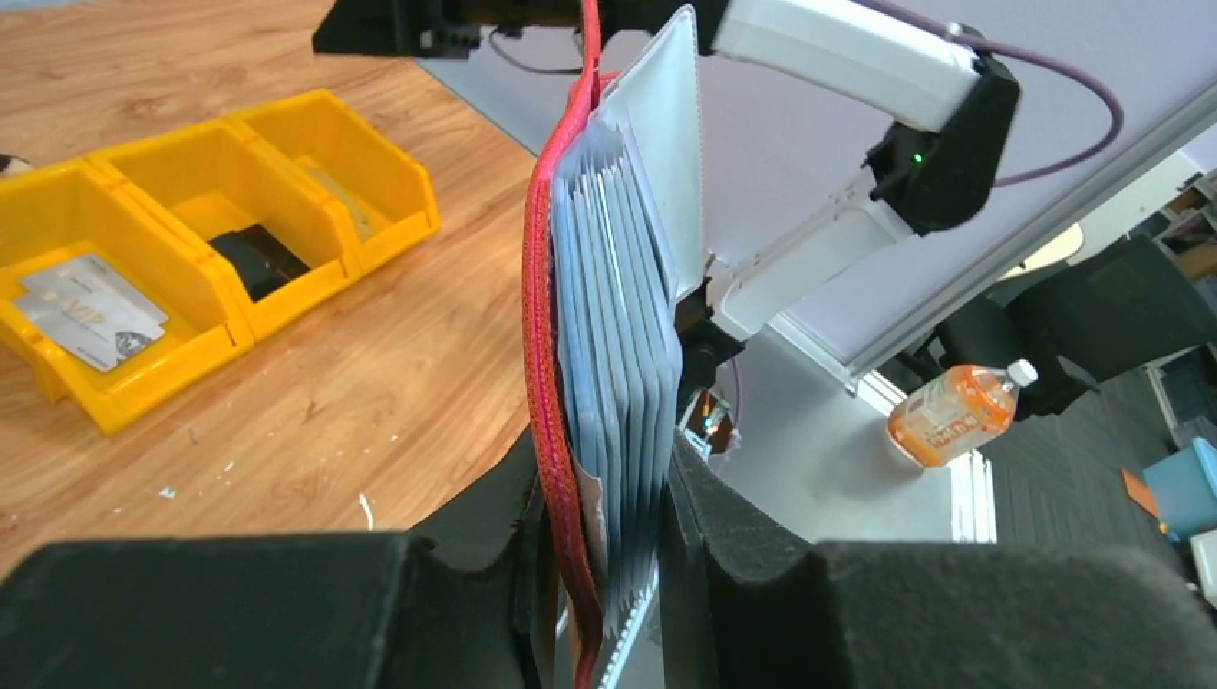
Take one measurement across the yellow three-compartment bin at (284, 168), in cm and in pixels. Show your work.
Physical span ~ 19.0 cm
Opposite edges: (142, 140), (264, 338)
Apparent span = sqrt((264 - 142)**2 + (338 - 140)**2) = 233 px
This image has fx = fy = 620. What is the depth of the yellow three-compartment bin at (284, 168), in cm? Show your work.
Depth = focal length * physical span / apparent span = 620 * 19.0 / 233 = 50.6 cm
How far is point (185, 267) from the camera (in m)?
0.467
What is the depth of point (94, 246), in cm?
50.6
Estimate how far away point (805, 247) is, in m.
0.546
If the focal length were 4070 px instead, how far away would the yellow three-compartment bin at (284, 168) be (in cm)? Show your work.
Depth = focal length * physical span / apparent span = 4070 * 19.0 / 233 = 331.9 cm
